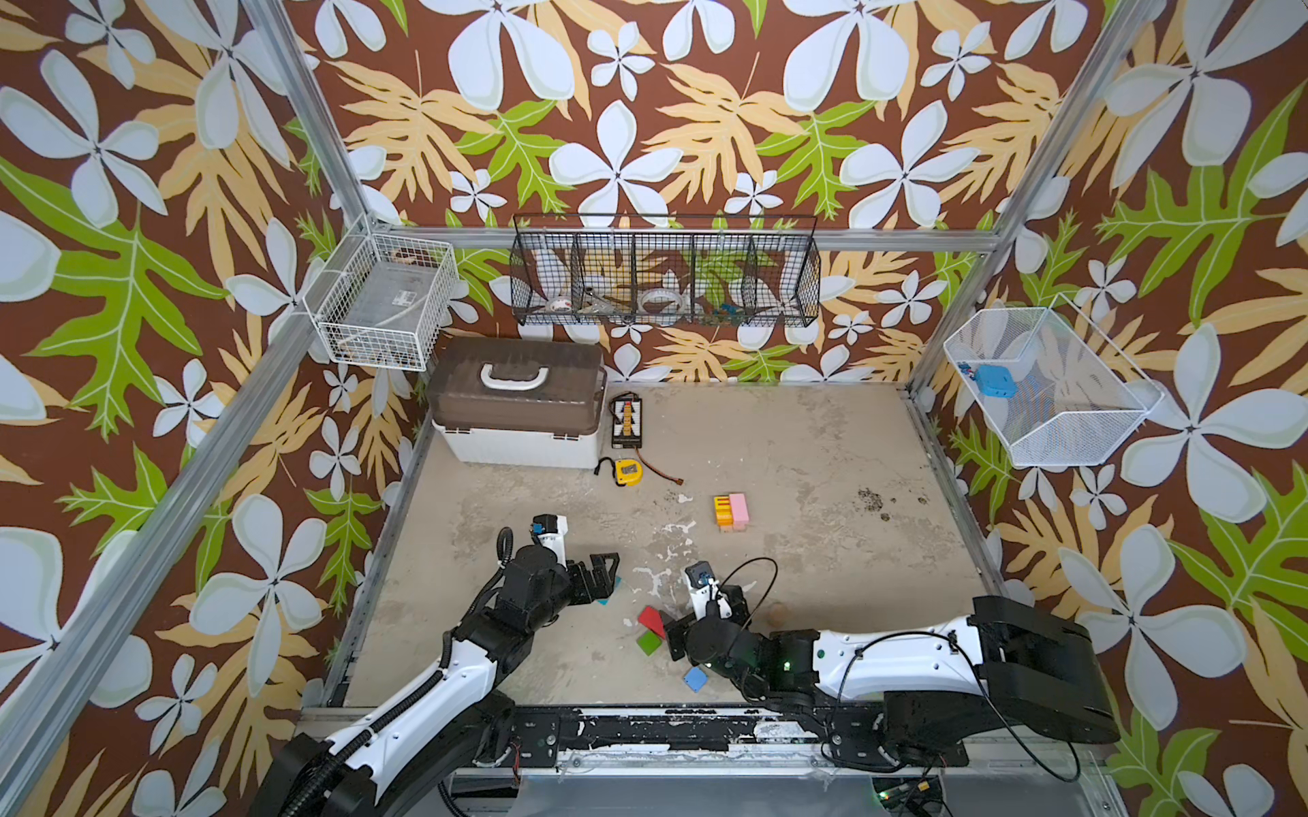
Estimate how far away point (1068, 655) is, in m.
0.456
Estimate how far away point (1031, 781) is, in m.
0.729
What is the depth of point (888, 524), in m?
0.995
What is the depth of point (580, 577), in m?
0.749
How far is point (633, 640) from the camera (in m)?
0.853
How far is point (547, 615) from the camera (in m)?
0.707
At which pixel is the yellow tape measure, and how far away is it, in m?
(629, 472), 1.044 m
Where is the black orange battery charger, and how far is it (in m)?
(626, 419), 1.142 m
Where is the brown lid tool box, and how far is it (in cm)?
(518, 419), 97.3 cm
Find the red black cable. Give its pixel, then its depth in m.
(677, 480), 1.051 m
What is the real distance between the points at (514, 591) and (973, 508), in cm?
96.3
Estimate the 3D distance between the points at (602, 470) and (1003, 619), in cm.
75.8
